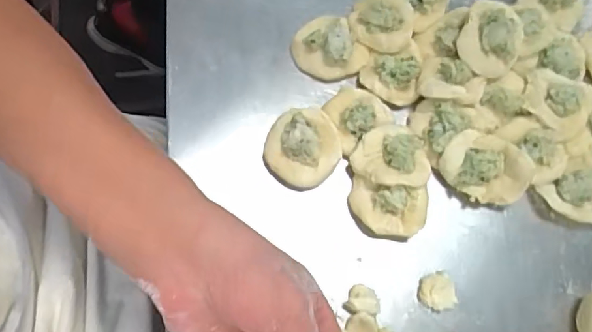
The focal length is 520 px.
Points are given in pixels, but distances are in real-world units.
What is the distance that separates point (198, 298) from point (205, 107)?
218mm

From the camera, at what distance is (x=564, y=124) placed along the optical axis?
0.417 metres

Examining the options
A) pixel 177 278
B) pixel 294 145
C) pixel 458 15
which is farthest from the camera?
pixel 458 15

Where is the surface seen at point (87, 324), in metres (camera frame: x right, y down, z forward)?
(-0.170, 0.129, 0.415)

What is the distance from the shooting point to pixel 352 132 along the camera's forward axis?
410 mm

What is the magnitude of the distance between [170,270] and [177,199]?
0.120 ft

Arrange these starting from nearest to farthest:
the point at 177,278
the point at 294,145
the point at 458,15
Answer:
the point at 177,278 → the point at 294,145 → the point at 458,15

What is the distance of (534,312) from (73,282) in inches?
14.01

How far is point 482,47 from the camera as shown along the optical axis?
1.355ft

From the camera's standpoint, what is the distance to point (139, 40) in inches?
41.54

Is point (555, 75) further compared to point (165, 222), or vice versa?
point (555, 75)

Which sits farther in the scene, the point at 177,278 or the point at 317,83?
the point at 317,83

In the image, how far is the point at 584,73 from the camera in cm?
43.2

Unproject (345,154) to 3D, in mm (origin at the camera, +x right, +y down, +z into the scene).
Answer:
(39, -9, 416)

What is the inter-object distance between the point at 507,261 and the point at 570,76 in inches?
6.15

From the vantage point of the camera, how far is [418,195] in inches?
15.60

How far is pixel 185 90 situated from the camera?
44.3 cm

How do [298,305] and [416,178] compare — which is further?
[416,178]

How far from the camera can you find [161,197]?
0.878ft

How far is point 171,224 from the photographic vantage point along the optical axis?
26.2cm

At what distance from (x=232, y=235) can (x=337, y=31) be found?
0.699ft

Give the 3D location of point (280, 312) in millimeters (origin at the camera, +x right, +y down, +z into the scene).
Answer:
(-8, 74, 263)

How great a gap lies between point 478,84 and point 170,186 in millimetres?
267
